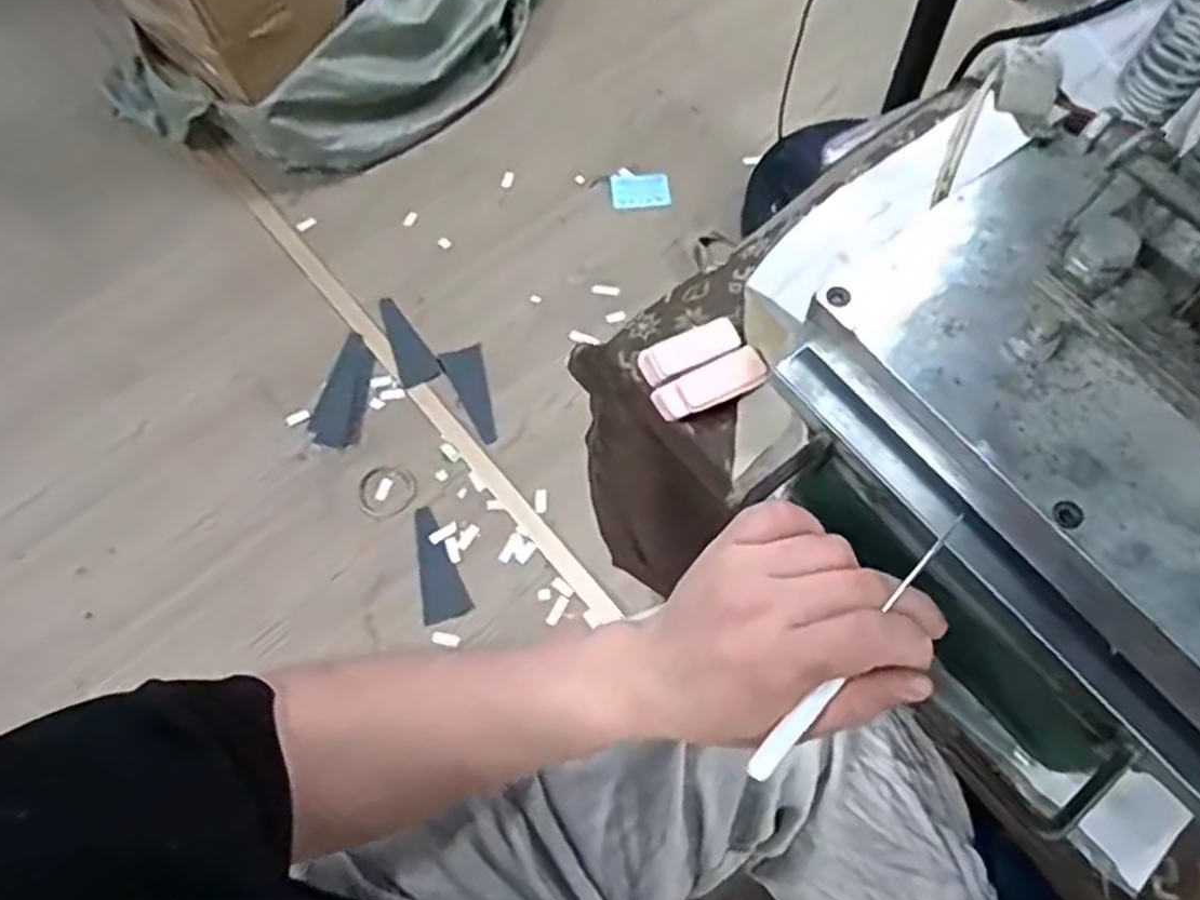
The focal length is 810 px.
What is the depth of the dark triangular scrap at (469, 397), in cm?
133.9
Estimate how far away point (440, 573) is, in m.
1.235
